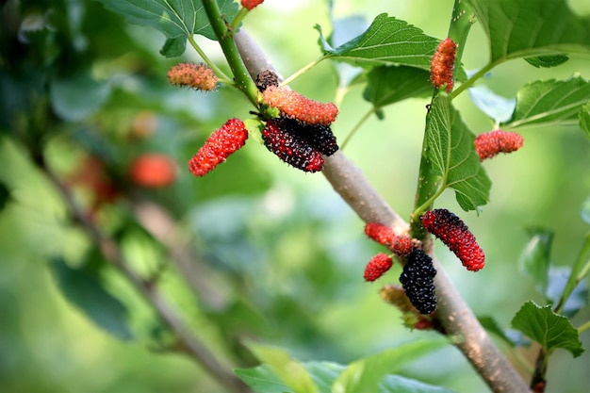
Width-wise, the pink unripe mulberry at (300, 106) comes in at 0.8cm.
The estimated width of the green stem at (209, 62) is 0.2cm.
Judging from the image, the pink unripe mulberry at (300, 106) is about 2.7cm long.
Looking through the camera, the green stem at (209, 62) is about 35.4cm away.
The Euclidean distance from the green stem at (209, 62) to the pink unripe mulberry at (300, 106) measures 3.7cm.
